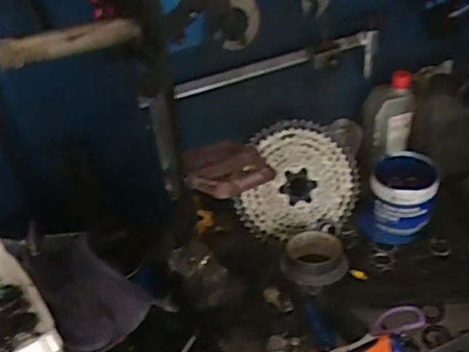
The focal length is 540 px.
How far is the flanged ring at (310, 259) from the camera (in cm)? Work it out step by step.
Edges: (280, 261), (348, 261)
Actual size parallel to the image plane ~ 10.6 cm
Size in the image = 348 - 280 = 68 px
Depth = focal length * actual size / size in the image = 540 * 10.6 / 68 = 84.2 cm
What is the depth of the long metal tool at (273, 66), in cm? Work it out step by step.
Edges: (176, 85), (373, 63)
Actual size parallel to the image plane ~ 31.4 cm
Size in the image = sqrt((373 - 176)**2 + (85 - 63)**2) = 198 px
Depth = focal length * actual size / size in the image = 540 * 31.4 / 198 = 85.6 cm
